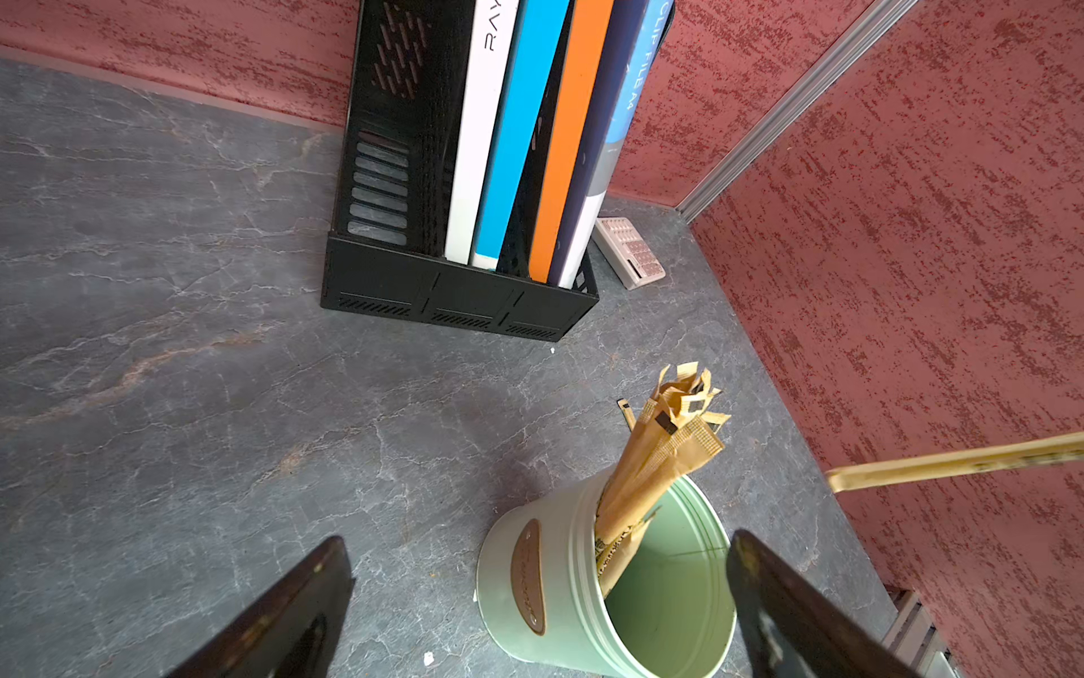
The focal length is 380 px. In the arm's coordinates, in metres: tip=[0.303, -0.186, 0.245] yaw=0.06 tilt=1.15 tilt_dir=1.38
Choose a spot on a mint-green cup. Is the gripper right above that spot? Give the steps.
Mint-green cup: at (660, 629)
Spot straight below the gripper: (374, 599)
Offset right in the picture ~ 0.155 m
Offset up in the picture ~ -0.015 m
Picture right, in the arm's axes = (cos(yaw), sin(yaw)) = (cos(0.06), sin(0.06)) = (0.998, 0.060)
Picture up, in the arm's axes = (-sin(yaw), cos(yaw)) = (-0.060, 0.998)
Move = offset right * picture right + offset up * picture up = 0.155 * (0.998, 0.060) + (-0.015) * (-0.060, 0.998) = (0.156, -0.006) m
Goal = tip + move = (0.303, -0.186) + (0.156, -0.006) = (0.459, -0.192) m
Distance to move = sqrt(0.156**2 + (-0.006)**2) = 0.156 m
Lined up (within 0.02 m)? 0.156 >= 0.02, so no
